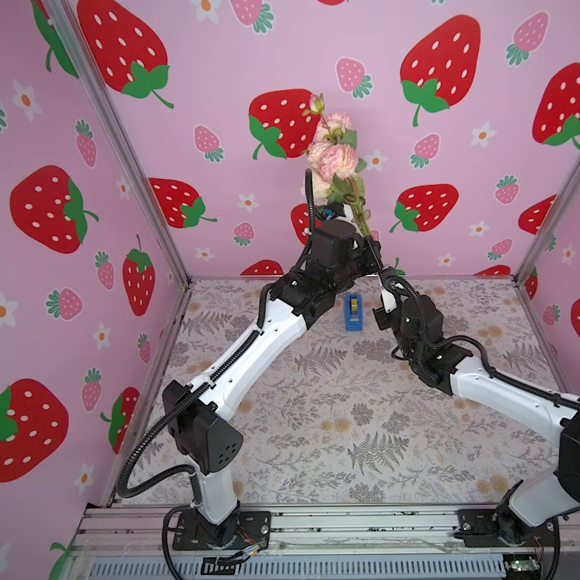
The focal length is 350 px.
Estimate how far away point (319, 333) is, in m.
1.083
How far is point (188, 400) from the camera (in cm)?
43.8
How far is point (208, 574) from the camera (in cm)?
72.8
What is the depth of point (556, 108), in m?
0.866
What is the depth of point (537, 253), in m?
1.161
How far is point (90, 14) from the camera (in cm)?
71.0
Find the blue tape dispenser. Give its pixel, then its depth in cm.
(354, 303), 108.5 cm
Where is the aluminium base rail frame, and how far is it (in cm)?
(107, 543), 73.8 cm
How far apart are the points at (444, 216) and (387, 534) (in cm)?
86.9
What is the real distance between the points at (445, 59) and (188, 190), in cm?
73.7
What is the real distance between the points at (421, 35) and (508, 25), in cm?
17.8
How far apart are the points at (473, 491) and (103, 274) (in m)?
1.001
